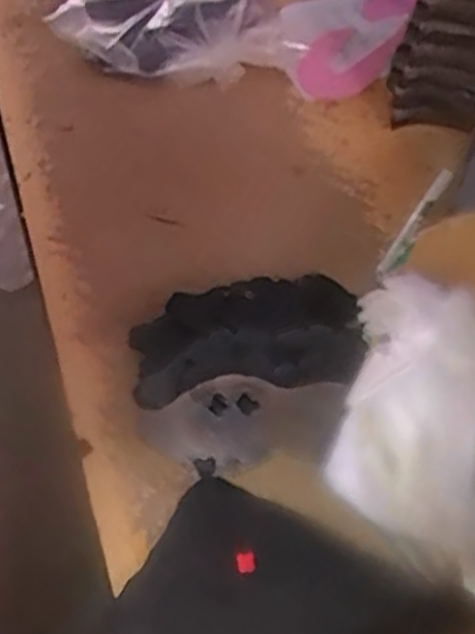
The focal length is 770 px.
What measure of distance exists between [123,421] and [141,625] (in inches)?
6.43

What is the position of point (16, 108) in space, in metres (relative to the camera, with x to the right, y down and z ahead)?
(-0.222, -0.208, 0.822)

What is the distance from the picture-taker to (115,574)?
1.870 feet

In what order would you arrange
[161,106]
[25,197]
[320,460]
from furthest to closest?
[161,106], [25,197], [320,460]

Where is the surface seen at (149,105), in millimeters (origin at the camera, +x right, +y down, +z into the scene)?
(-91, -220, 840)

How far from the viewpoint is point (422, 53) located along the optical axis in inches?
30.79

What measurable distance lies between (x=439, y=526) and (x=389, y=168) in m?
0.409

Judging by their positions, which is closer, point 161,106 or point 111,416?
point 111,416

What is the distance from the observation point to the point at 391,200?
779 millimetres

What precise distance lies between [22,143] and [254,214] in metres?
0.241

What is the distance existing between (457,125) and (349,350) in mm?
323

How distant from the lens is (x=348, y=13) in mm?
920

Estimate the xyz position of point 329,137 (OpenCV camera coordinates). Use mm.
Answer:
(99, -190, 835)

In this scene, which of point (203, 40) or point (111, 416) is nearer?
point (111, 416)

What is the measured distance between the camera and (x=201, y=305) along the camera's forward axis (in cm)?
65.5

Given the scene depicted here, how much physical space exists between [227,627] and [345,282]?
1.113 feet

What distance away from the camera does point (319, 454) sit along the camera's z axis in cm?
58.7

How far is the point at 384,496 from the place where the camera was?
1.826ft

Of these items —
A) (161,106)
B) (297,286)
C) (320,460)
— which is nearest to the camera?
(320,460)

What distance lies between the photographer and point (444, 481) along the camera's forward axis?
52.8 cm

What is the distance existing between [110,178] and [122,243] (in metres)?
0.085

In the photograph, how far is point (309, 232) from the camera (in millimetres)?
754

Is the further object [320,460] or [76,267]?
[76,267]
